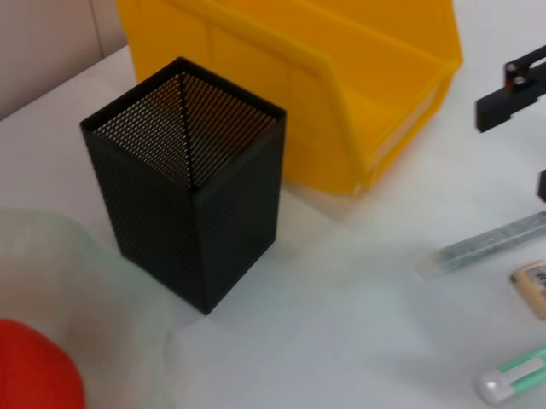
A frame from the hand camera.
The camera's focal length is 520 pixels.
If you measured from the camera, would the surface at (134, 213) or the surface at (404, 60) be closer?
=> surface at (134, 213)
If you measured from the camera, would the surface at (259, 83) or the surface at (541, 34) be closer?
=> surface at (259, 83)
Distance between the surface at (541, 34) and the surface at (259, 83) please
Answer in millimetres. Number only.
=> 351
Find the depth of the surface at (466, 383). Answer in millimetres. Number only.
=> 289
Where along the depth axis is the surface at (403, 340), counting from the camera? Answer in millimetres. Number only.
=> 303
What's the depth to the surface at (256, 334)? Answer in millimetres. Number only.
=> 301
